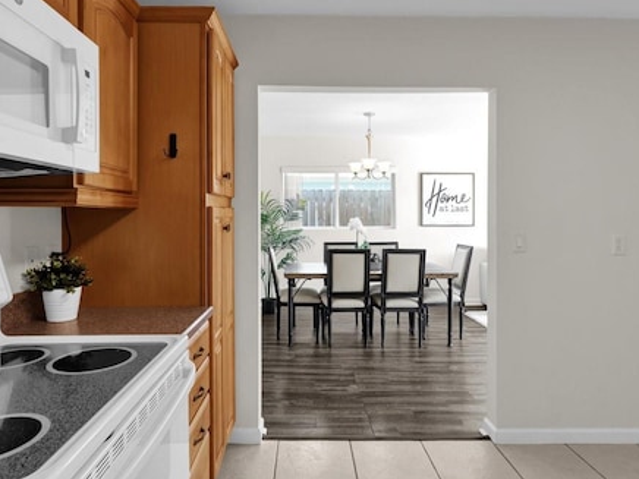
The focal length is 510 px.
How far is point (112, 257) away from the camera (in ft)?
6.89

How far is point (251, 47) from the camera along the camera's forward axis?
110 inches

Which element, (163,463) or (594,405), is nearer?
(163,463)

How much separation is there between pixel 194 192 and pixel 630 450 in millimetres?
2689

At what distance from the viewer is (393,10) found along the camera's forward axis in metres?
2.72

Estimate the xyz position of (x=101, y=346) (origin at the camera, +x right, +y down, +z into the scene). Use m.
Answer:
(-0.67, 0.33, 1.55)

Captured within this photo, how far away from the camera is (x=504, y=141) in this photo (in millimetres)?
2849

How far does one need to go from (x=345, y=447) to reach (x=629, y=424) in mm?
1609

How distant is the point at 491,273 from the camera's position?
2.98m

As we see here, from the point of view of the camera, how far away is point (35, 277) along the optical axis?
6.07ft

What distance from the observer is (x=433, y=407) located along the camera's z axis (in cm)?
338

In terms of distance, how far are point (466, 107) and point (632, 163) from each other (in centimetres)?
254

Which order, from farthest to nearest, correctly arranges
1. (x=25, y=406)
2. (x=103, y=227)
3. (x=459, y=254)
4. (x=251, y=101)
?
(x=459, y=254) > (x=251, y=101) > (x=103, y=227) > (x=25, y=406)

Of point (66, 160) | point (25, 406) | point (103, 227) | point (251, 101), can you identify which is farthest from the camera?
point (251, 101)

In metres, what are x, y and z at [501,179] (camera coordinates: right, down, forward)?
(1.01, -0.34, 2.85)

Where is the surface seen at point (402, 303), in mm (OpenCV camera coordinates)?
(770, 599, 4840)

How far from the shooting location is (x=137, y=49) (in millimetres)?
2020

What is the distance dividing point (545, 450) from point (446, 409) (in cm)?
66

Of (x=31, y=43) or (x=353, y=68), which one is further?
(x=353, y=68)

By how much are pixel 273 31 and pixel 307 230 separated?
434cm

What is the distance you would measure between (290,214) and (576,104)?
14.7 ft

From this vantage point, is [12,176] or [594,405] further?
[594,405]

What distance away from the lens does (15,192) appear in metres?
1.60
